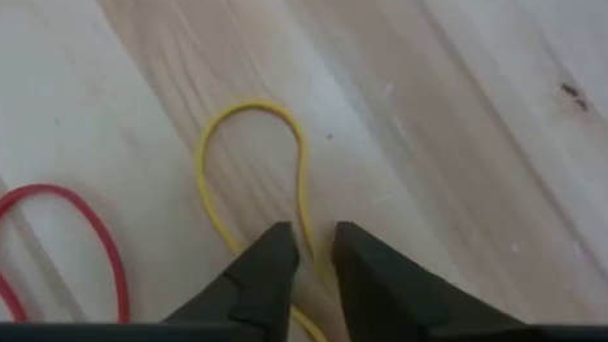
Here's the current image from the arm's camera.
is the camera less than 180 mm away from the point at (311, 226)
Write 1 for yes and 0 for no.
1
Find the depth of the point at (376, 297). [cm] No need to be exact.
8 cm
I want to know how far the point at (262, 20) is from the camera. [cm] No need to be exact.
10 cm
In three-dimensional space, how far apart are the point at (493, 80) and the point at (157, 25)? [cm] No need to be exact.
8 cm
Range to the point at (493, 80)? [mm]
111 mm
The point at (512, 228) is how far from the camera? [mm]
110 mm
